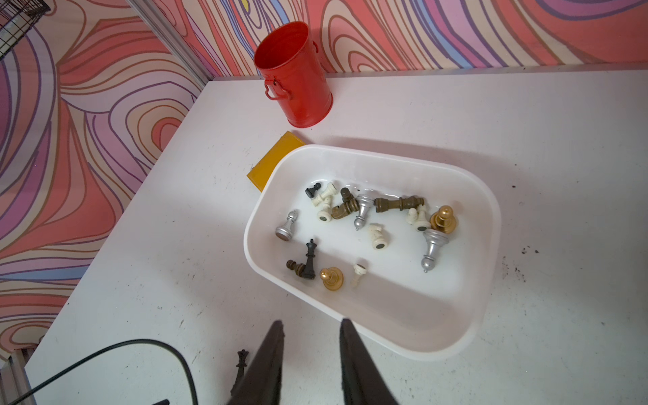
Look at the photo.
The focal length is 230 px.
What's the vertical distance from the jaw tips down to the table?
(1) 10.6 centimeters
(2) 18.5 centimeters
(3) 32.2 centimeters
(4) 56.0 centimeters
(2) 18.5 centimeters

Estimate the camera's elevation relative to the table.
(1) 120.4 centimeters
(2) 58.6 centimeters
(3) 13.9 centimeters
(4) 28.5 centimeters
(4) 28.5 centimeters

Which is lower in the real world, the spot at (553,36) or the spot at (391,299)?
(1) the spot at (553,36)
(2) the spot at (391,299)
(2) the spot at (391,299)

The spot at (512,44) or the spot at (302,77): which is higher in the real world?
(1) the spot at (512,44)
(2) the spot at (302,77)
(2) the spot at (302,77)

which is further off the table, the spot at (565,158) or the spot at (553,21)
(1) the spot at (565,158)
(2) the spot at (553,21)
(2) the spot at (553,21)

